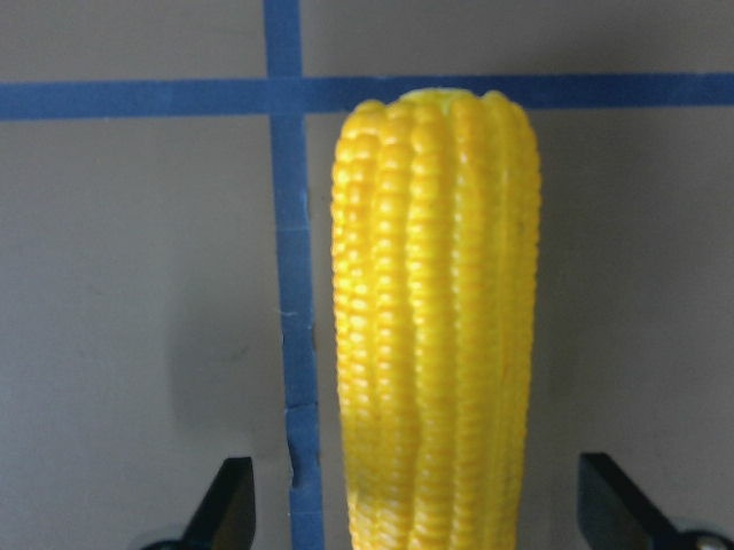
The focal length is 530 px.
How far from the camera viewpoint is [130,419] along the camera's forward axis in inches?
6.28

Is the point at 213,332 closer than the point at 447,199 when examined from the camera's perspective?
No

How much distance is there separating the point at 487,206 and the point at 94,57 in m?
0.113

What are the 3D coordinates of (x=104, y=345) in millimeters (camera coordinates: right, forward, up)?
(-78, 155, -21)

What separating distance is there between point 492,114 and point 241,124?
2.82 inches

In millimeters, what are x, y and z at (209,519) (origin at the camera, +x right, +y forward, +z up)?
(-35, 115, -53)

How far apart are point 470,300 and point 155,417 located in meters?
0.104

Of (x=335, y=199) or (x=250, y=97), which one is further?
(x=250, y=97)

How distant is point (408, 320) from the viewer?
11.8 cm

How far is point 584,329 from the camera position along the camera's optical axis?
0.168 meters

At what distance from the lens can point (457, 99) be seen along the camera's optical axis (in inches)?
4.62

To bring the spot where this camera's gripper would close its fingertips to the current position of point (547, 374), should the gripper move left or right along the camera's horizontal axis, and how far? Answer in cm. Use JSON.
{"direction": "right", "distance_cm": 4.4}

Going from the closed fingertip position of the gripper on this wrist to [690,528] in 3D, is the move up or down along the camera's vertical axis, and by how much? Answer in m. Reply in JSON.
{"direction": "down", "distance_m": 0.030}

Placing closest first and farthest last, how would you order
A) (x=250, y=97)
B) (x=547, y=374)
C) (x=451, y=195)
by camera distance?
(x=451, y=195)
(x=250, y=97)
(x=547, y=374)

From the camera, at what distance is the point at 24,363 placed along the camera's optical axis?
0.154 m

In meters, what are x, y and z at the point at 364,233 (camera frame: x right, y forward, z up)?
(-0.002, 0.120, 0.009)

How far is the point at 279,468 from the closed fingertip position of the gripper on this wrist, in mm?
41

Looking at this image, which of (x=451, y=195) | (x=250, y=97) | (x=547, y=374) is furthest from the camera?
(x=547, y=374)

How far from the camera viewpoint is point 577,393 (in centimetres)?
17.1

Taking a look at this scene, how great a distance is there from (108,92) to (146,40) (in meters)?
0.017

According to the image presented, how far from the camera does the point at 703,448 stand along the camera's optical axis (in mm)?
179

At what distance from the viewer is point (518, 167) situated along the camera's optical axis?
0.384 feet

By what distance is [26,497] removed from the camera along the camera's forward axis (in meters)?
0.160

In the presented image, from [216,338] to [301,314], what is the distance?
26 mm

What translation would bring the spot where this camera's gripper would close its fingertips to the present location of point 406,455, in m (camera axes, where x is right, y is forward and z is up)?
(-0.004, -0.037, 0.016)

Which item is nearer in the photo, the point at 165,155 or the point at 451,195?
the point at 451,195

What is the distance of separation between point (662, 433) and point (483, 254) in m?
0.111
